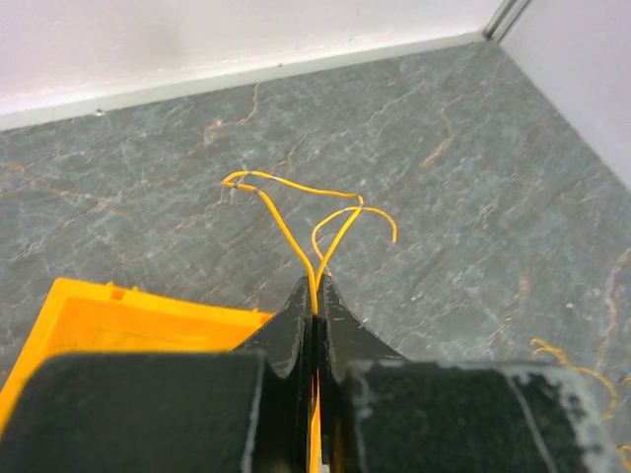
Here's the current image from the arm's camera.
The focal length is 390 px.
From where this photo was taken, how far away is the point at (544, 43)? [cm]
59.1 cm
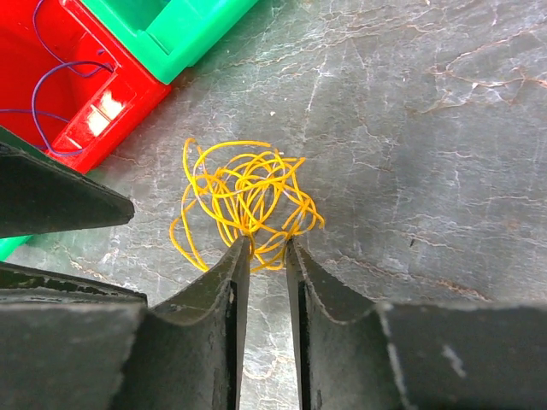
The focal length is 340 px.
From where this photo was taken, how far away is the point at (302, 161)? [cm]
17.6 cm
